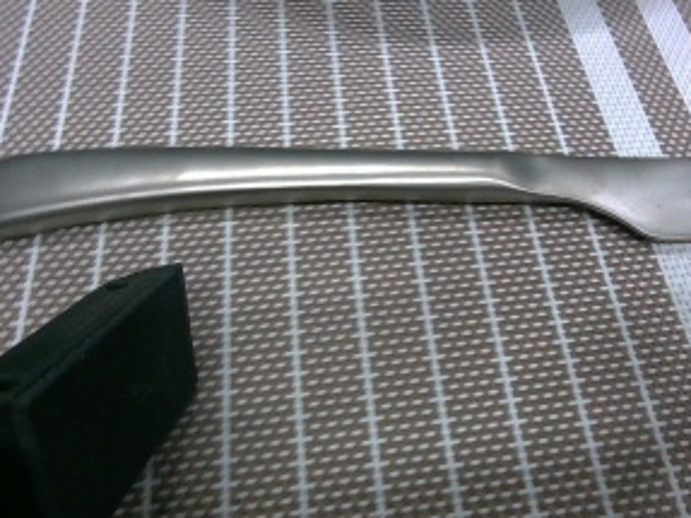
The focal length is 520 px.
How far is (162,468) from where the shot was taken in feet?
0.300

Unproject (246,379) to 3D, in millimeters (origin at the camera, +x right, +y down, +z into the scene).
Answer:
(-18, 22, 98)

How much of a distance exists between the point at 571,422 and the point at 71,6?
6.15 inches

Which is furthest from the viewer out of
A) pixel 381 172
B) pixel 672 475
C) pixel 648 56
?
pixel 648 56

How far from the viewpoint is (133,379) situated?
0.071m

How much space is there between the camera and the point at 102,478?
6.5 centimetres

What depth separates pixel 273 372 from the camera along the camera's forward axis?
0.098m

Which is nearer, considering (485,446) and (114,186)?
(485,446)

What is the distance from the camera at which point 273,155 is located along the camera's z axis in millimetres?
114

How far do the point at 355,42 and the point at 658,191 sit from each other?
0.269ft

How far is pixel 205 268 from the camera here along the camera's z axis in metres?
0.108

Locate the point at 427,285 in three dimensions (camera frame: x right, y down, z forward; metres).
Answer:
(0.017, 0.005, 0.104)

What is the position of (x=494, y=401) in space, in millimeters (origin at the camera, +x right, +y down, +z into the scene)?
(28, 26, 93)

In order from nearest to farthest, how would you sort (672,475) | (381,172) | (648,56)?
(672,475) < (381,172) < (648,56)

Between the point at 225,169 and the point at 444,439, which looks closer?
the point at 444,439

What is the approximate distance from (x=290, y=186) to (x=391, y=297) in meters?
0.031

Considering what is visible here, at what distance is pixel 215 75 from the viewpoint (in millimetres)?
132

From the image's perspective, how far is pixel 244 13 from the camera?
0.142m

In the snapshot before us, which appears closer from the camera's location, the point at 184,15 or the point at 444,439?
the point at 444,439

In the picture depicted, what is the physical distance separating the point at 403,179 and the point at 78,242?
0.222ft

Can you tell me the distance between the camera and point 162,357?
0.252 feet

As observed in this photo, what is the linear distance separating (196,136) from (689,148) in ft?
0.381

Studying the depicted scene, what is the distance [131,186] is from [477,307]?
0.074 meters
